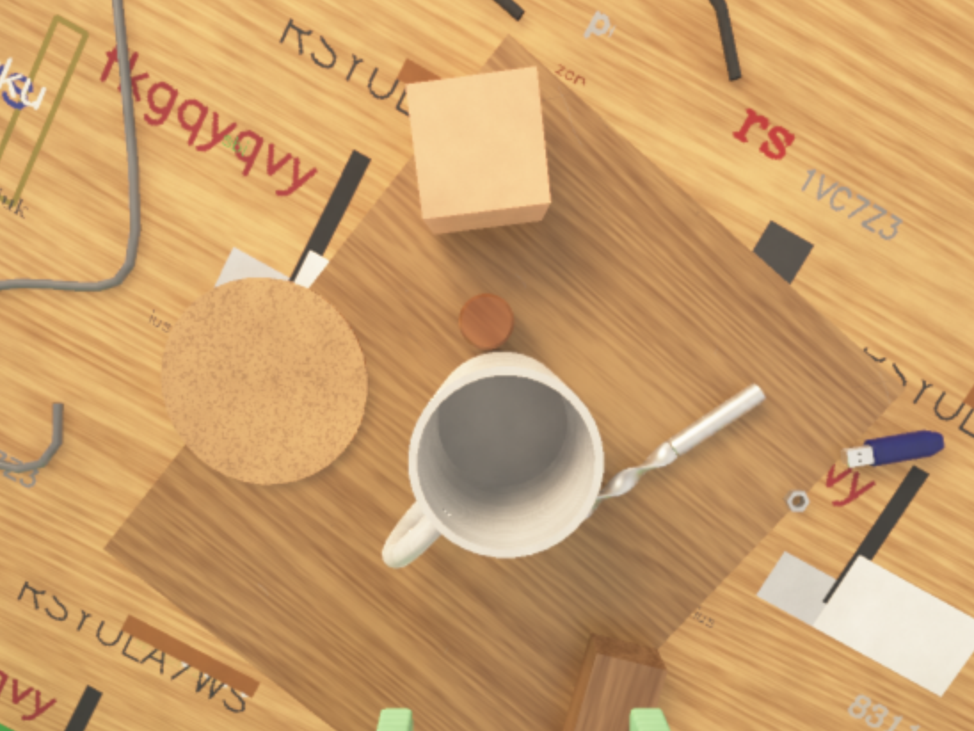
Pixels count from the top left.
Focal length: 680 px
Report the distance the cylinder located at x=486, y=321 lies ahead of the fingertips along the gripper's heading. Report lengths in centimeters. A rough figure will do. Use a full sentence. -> The gripper's remaining advance to be level with the cylinder located at x=486, y=321 is 17 centimeters.
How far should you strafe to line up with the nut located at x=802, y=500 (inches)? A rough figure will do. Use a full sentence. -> The side-to-side move that centers the gripper on the nut located at x=802, y=500 is 6 inches right.
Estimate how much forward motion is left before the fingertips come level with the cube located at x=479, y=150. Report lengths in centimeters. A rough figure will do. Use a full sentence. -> Only counting the approach direction, the cube located at x=479, y=150 is forward of the fingertip plane by 16 centimeters.
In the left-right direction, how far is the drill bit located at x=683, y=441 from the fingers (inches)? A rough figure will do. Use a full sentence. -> The left/right gap between the gripper fingers and the drill bit located at x=683, y=441 measures 4 inches right.
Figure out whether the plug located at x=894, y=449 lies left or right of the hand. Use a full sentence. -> Relative to my fingers, the plug located at x=894, y=449 is on my right.
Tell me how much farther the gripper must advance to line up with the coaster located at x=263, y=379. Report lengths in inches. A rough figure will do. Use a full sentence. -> To be level with the coaster located at x=263, y=379, the gripper must still advance 8 inches.
